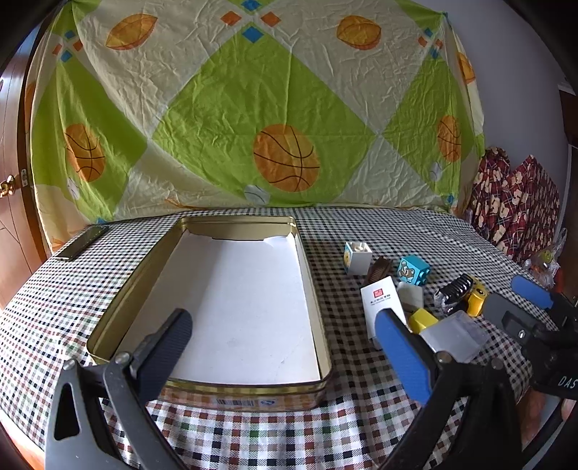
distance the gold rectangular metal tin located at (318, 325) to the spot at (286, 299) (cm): 8.1
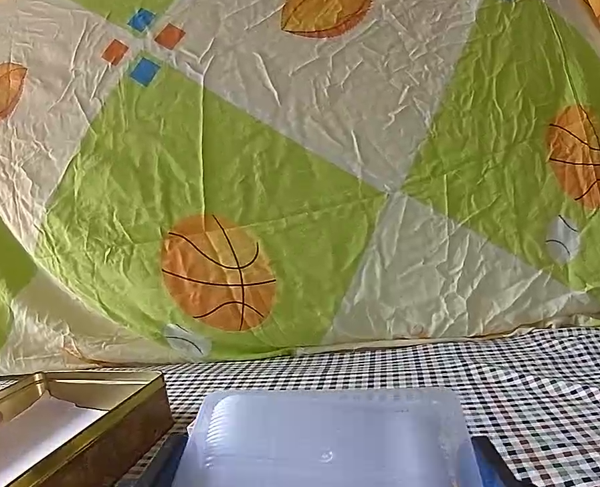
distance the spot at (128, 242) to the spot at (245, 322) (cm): 20.0
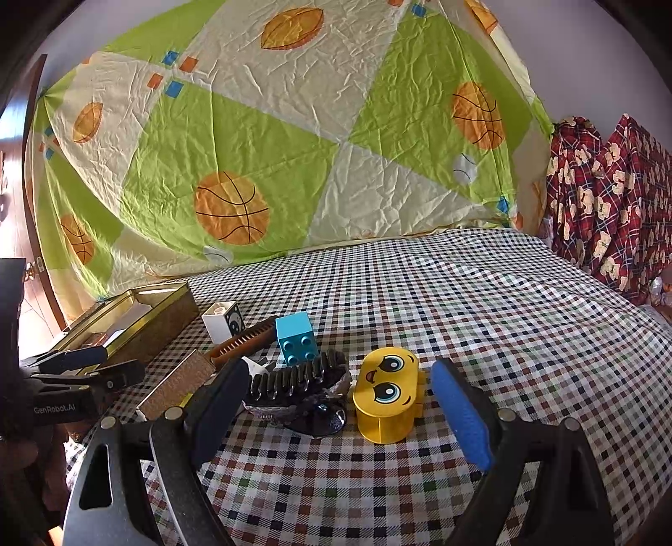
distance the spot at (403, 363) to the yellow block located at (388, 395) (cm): 2.9
